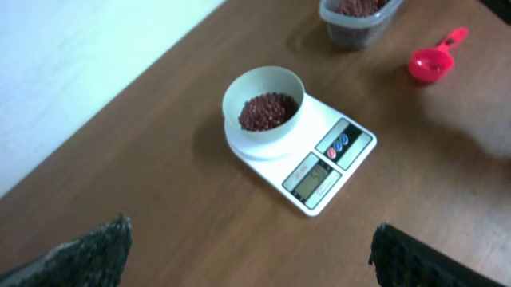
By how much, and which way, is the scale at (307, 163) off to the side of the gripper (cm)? Right by 7.5 centimeters.
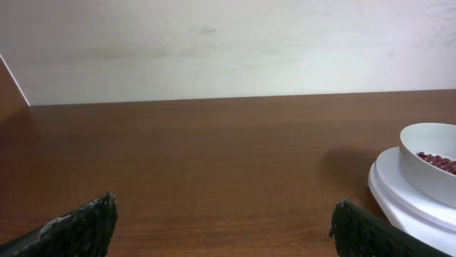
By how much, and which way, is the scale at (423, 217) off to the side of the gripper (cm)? Right by 21.1 centimeters.
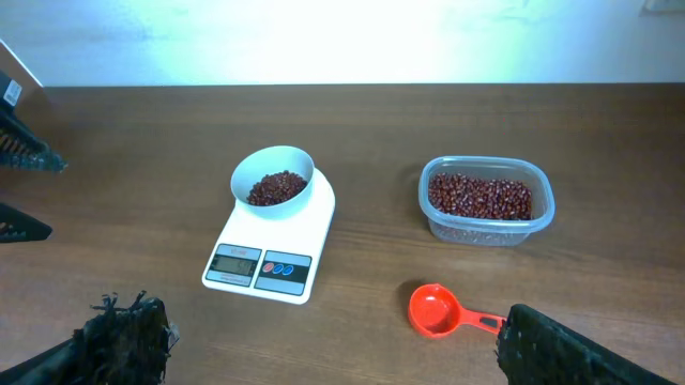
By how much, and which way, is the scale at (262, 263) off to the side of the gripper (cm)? Left by 10.7 centimeters.
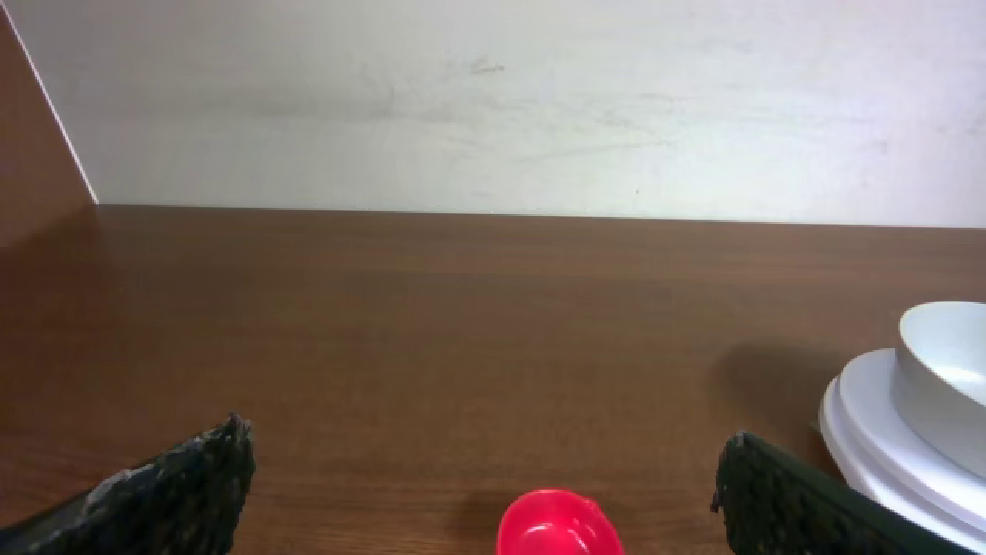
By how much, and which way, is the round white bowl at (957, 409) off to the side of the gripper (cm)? Right by 22.3 centimeters.
